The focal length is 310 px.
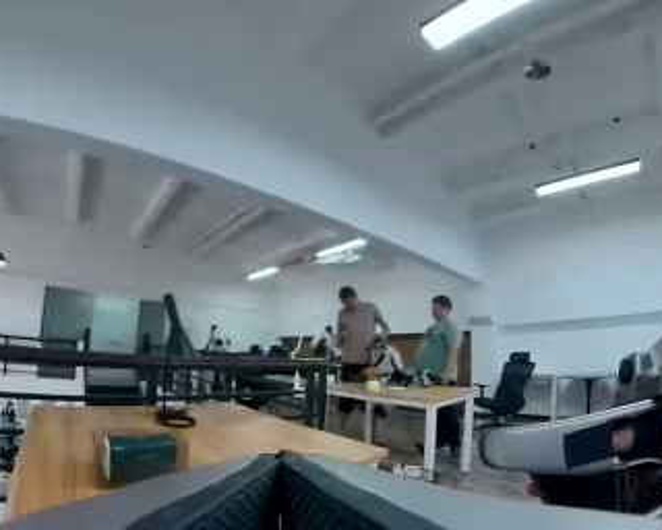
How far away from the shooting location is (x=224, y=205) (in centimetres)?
511.6

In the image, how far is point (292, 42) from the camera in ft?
8.338

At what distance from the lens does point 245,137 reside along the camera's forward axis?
218.2 centimetres

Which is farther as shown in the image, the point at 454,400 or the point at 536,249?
the point at 536,249

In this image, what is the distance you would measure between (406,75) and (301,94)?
108.7cm

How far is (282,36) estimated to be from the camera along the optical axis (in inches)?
97.15

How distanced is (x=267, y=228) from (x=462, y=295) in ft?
11.874

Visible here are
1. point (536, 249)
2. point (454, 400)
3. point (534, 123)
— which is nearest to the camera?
point (454, 400)

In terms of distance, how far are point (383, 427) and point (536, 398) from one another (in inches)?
88.48

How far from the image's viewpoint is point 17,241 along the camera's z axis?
4329 millimetres

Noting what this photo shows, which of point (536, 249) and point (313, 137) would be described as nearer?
point (313, 137)

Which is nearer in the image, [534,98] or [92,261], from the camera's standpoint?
[534,98]

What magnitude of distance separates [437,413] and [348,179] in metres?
2.489

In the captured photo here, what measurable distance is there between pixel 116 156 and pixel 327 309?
5.363 m

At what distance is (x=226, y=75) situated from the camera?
2187 mm

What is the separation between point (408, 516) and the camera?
0.208 ft

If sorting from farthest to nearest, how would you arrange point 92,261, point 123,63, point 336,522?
point 92,261, point 123,63, point 336,522

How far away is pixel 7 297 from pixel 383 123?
7.173 metres

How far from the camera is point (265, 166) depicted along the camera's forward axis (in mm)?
2244

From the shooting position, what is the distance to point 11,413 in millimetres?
3402

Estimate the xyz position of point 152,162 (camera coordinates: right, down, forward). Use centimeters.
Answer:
(-106.7, -65.6, 169.7)

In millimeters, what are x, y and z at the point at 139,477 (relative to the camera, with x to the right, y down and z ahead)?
(-406, 466, 513)

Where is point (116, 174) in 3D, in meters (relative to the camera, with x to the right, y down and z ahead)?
(-3.213, -1.473, 4.082)
